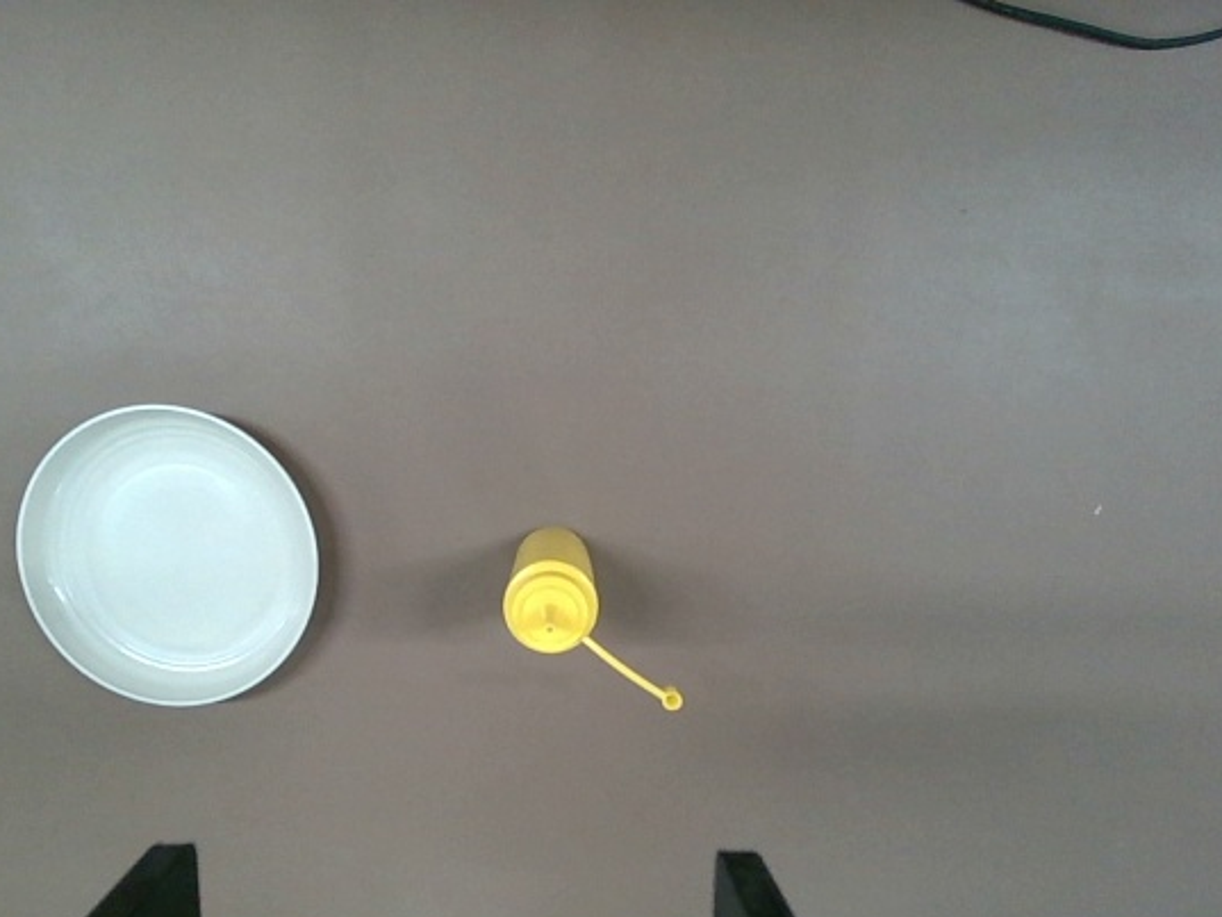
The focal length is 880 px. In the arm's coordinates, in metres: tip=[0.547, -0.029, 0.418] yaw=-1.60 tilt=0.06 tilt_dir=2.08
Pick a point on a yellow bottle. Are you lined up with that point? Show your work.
Yellow bottle: at (549, 604)
Going straight down, the gripper lands at: (524, 586)
Offset right in the picture ≈ 0.013 m
Offset up in the picture ≈ -0.009 m
Picture right, in the arm's axes = (cos(yaw), sin(yaw)) = (cos(-1.60), sin(-1.60)) = (-0.029, -1.000)
Picture up, in the arm's axes = (-sin(yaw), cos(yaw)) = (1.000, -0.029)
Move = offset right × picture right + offset up × picture up = 0.013 × (-0.029, -1.000) + (-0.009) × (1.000, -0.029) = (-0.009, -0.013) m
Goal = tip + move = (0.547, -0.029) + (-0.009, -0.013) = (0.538, -0.042) m
Length of the move = √((-0.009)² + (-0.013)²) = 0.016 m
Lined up (within 0.02 m)? 0.016 < 0.02, so yes
